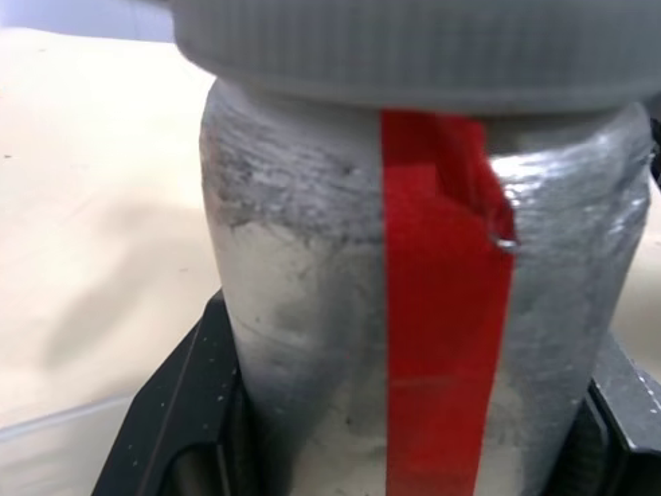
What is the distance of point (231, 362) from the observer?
6.8 cm

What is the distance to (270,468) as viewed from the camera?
0.224 feet

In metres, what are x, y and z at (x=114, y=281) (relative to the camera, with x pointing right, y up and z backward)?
(-0.120, -0.019, -0.298)

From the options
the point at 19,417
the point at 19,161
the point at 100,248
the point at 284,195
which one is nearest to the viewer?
the point at 284,195

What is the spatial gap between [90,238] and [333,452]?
312 millimetres

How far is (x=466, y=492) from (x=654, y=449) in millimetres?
21

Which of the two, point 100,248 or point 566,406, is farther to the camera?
point 100,248

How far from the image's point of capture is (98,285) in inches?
11.60

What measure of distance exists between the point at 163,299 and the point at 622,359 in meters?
0.252

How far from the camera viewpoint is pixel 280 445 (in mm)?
64

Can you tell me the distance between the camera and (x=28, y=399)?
229mm

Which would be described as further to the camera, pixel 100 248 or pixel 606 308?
pixel 100 248

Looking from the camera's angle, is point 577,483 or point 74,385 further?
point 74,385

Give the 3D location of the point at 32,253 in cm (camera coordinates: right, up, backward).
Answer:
(-17.7, -0.3, -32.0)

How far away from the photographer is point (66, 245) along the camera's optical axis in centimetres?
32.6

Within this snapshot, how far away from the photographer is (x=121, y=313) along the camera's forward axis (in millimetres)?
276

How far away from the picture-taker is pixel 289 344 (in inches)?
2.20

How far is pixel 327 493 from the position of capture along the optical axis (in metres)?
0.063

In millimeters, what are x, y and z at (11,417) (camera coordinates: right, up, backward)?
(-132, -70, -221)

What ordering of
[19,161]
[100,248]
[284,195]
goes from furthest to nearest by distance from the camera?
[19,161] → [100,248] → [284,195]

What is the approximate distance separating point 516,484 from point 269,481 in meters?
0.032
